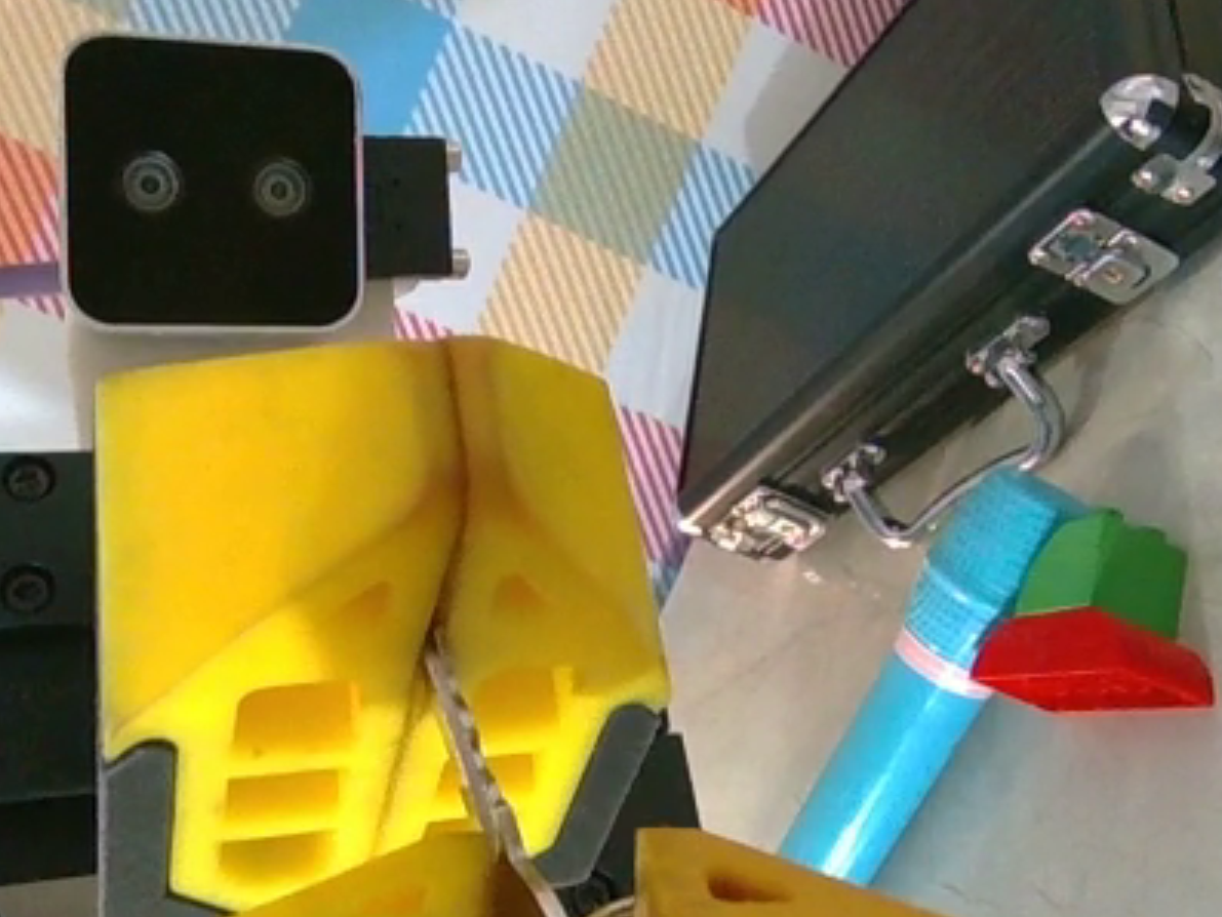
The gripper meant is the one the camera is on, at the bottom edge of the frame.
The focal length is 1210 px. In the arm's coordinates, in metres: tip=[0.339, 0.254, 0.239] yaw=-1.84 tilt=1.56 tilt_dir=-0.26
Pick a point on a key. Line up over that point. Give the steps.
Key: pixel (475, 758)
Spot straight below the gripper: right of the image
Offset right in the image ~ 0.002 m
Offset up in the image ~ 0.007 m
Image right, in the arm's axes = (cos(yaw), sin(yaw)) = (cos(-1.84), sin(-1.84)) = (-0.266, -0.964)
Image up, in the arm's axes = (-sin(yaw), cos(yaw)) = (0.964, -0.266)
Move = offset right * image right + offset up * image up = 0.002 * (-0.266, -0.964) + 0.007 * (0.964, -0.266) = (0.006, -0.004) m
New position = tip + move = (0.339, 0.254) + (0.006, -0.004) = (0.345, 0.250) m
Distance to move = sqrt(0.006**2 + (-0.004)**2) = 0.007 m
Lined up to begin with (within 0.02 m)? 0.007 < 0.02, so yes
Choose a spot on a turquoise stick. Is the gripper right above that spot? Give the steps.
Turquoise stick: pixel (906, 727)
Spot straight below the gripper: right of the image
Offset right in the image ~ -0.118 m
Offset up in the image ~ 0.248 m
Image right, in the arm's axes = (cos(yaw), sin(yaw)) = (cos(-1.84), sin(-1.84)) = (-0.266, -0.964)
Image up, in the arm's axes = (-sin(yaw), cos(yaw)) = (0.964, -0.266)
Move = offset right * image right + offset up * image up = -0.118 * (-0.266, -0.964) + 0.248 * (0.964, -0.266) = (0.270, 0.048) m
New position = tip + move = (0.339, 0.254) + (0.270, 0.048) = (0.609, 0.302) m
Distance to move = sqrt(0.270**2 + 0.048**2) = 0.274 m
Lined up (within 0.02 m)? 0.274 >= 0.02, so no
